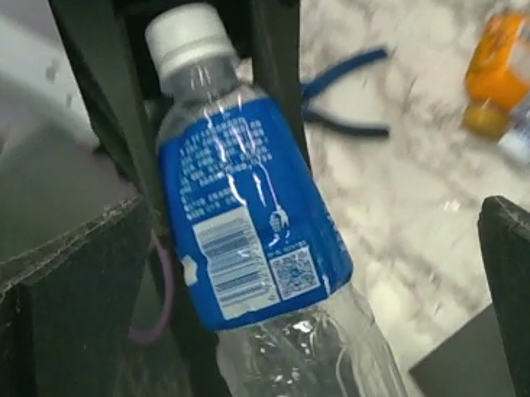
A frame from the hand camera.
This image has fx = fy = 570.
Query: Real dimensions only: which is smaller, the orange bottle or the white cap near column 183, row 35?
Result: white cap
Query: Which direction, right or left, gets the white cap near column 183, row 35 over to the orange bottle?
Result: right
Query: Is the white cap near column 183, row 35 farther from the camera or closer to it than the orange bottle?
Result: closer
